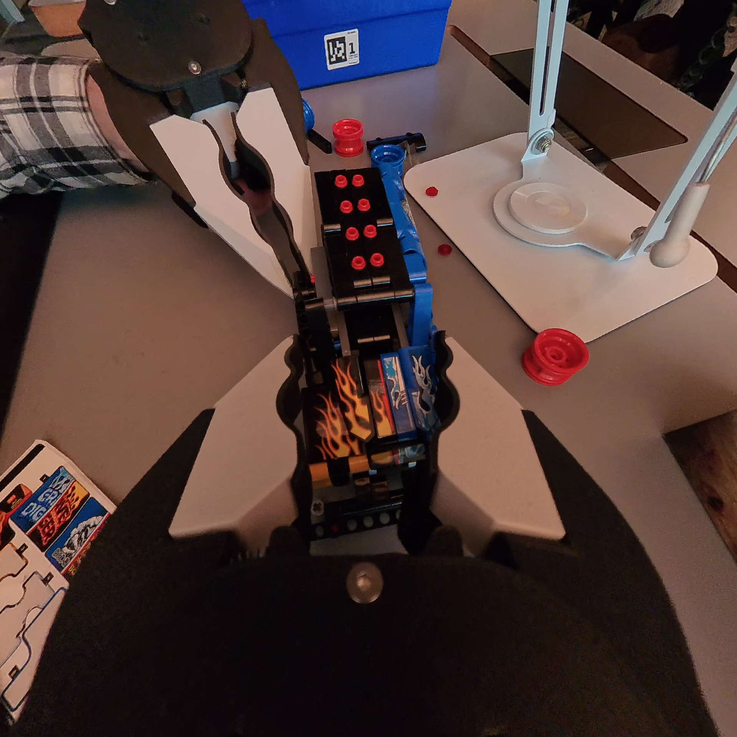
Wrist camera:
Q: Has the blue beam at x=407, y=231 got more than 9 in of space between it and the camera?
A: No
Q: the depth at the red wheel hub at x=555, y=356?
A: 8 in
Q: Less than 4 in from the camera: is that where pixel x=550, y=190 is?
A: No
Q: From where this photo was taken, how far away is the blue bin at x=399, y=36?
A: 14 in
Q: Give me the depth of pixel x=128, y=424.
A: 8 in
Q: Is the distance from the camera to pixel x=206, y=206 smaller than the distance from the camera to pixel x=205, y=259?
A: Yes
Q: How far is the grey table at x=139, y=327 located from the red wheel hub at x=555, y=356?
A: 11 in
